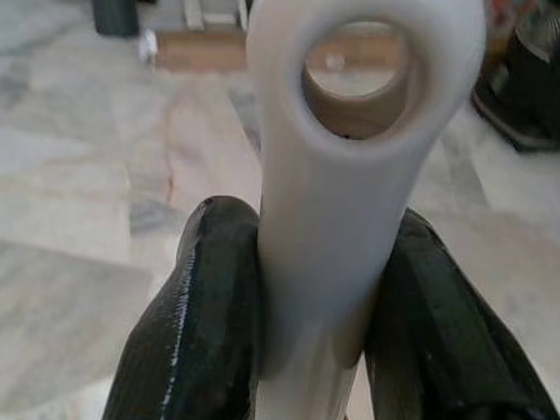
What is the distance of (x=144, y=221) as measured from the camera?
1029mm

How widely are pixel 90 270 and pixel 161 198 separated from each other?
0.220 m

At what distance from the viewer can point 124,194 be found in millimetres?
1069

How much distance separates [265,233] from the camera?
0.242ft

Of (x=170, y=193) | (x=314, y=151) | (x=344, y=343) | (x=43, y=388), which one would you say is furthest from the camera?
(x=170, y=193)

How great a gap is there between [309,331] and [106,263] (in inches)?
37.00

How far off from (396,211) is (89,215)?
1032mm

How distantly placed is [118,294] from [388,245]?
91.3 cm

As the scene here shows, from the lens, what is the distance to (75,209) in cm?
102.6

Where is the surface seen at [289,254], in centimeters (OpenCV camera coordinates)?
(0.1, 0.6, 7.1)

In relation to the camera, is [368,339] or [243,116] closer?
[368,339]

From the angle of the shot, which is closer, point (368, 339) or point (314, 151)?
point (314, 151)

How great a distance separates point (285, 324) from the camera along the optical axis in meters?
0.079

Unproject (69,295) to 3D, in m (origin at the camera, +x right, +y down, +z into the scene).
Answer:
(-0.378, 0.153, 0.904)

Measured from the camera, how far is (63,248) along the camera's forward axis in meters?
0.963

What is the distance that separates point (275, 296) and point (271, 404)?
0.029 metres

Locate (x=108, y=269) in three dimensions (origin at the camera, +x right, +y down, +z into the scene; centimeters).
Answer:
(-32.2, 11.1, 94.7)

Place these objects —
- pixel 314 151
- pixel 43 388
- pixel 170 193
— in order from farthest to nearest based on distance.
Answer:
pixel 170 193, pixel 43 388, pixel 314 151

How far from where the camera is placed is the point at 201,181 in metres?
1.125

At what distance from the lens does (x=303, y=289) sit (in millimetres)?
73

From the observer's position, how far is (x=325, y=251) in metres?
0.068

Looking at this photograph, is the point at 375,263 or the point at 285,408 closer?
the point at 375,263

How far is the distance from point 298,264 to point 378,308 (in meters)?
0.017
